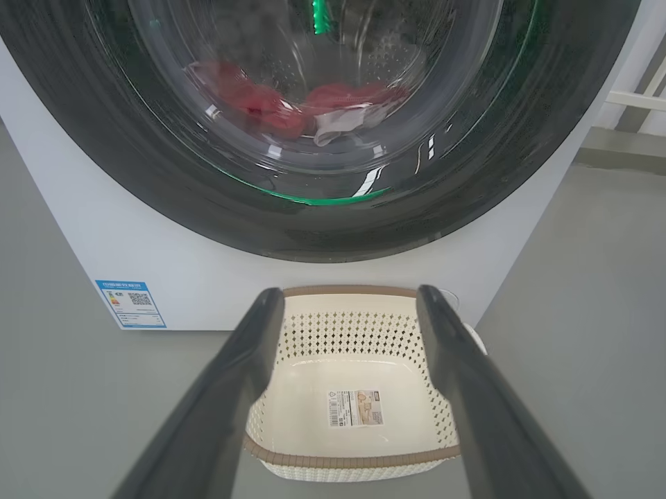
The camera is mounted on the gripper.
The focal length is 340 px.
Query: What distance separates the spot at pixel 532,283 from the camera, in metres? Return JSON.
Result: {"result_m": 0.756}
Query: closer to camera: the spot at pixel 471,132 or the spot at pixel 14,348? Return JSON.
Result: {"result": "spot at pixel 471,132"}
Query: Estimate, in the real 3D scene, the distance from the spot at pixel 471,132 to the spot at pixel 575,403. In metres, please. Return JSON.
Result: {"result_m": 0.518}
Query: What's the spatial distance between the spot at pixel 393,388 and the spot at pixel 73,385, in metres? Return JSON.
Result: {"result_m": 0.468}
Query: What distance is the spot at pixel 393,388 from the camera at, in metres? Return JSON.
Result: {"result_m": 0.515}
